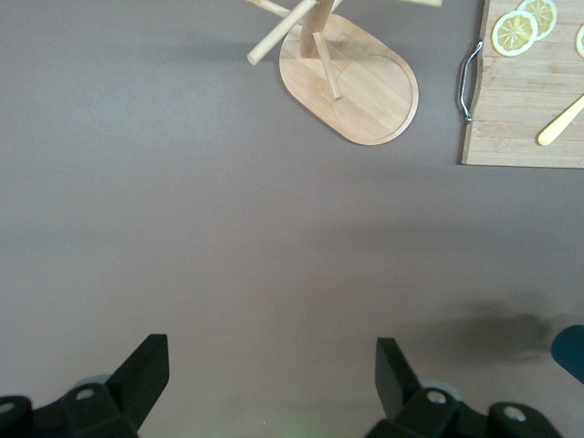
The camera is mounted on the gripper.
> What's the depth of the post at (315, 22) in this frame?
35.0 cm
> Could you work out how far sideways the hand has to go to line up with the post at (315, 22)?
Right: 3.0 cm
> Need the vertical delta between the gripper's pointing axis and the post at (315, 22) in tool coordinates.
Up: 24.5 cm
